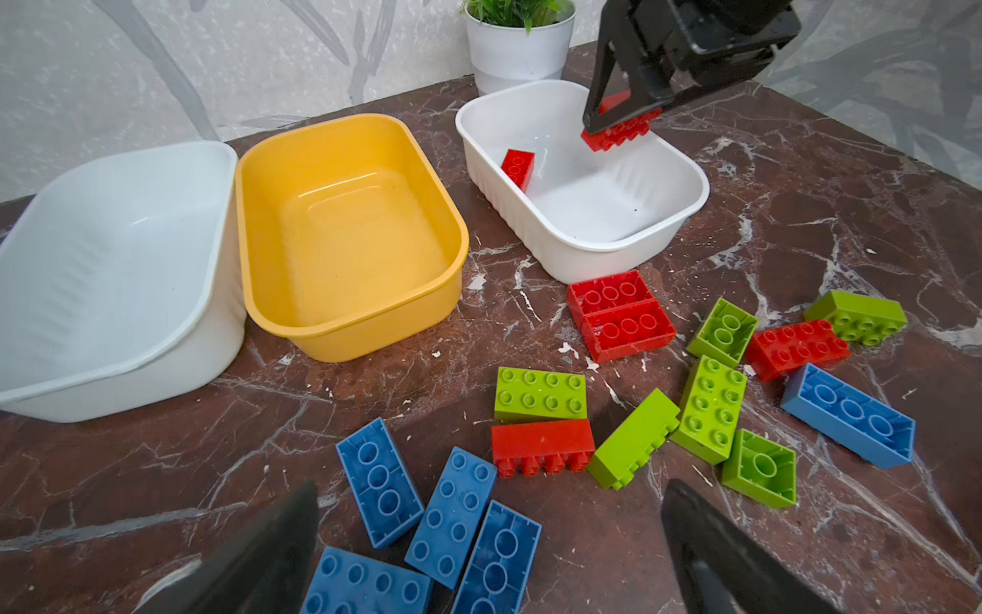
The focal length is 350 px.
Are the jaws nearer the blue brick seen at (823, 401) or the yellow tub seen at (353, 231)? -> closer: the blue brick
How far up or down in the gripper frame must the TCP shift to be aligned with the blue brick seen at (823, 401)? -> The gripper should go 7.5 cm down.
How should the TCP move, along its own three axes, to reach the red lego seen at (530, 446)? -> You'd move 2.7 cm right, 8.2 cm down and 9.4 cm forward.
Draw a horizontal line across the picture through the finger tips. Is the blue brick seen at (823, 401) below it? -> No.
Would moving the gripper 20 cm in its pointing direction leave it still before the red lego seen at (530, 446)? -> No.
